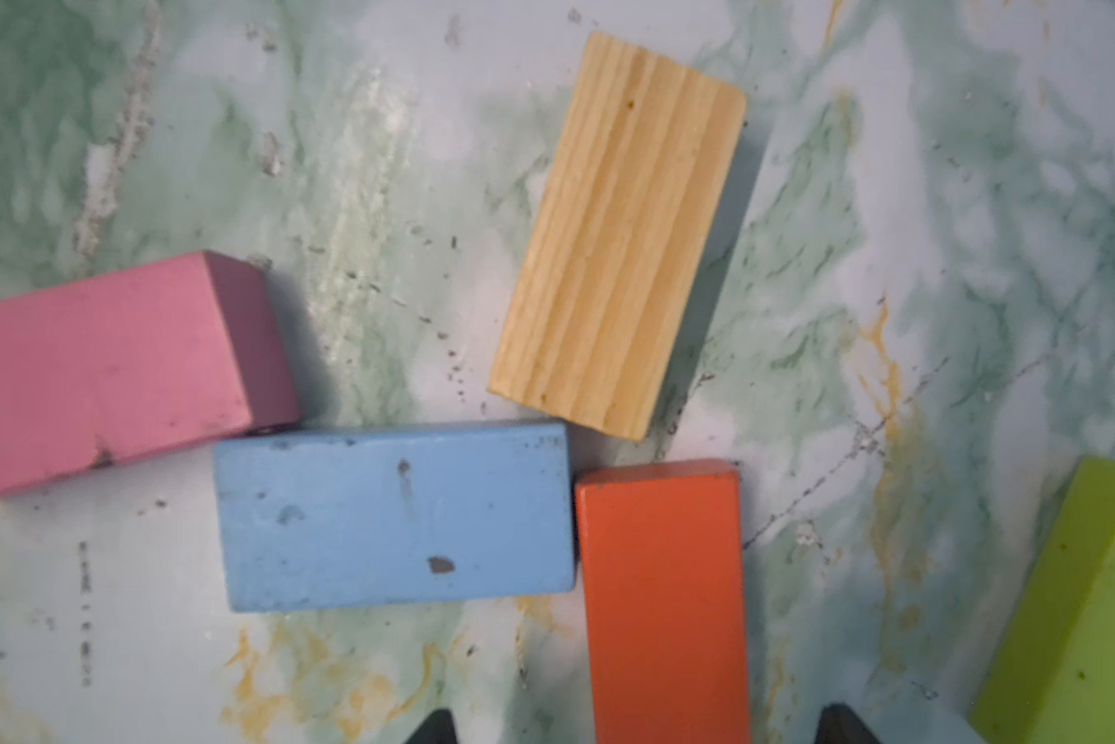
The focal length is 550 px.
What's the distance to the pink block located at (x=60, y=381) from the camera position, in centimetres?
The range from the camera to the pink block located at (x=60, y=381) is 9.0 cm.
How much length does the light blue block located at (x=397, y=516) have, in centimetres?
The longest side of the light blue block located at (x=397, y=516) is approximately 6.1 cm.
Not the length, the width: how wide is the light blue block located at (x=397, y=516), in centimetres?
In reality, the light blue block located at (x=397, y=516) is 2.9 cm wide.
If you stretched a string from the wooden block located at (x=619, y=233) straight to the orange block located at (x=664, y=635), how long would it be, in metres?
Taking depth into account, the wooden block located at (x=619, y=233) and the orange block located at (x=664, y=635) are 0.068 m apart.
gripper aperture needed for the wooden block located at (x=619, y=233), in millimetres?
To grasp the wooden block located at (x=619, y=233), the gripper must open about 28 mm.
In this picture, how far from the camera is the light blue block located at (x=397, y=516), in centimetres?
Seen from the camera, the light blue block located at (x=397, y=516) lies at a depth of 9.7 cm.
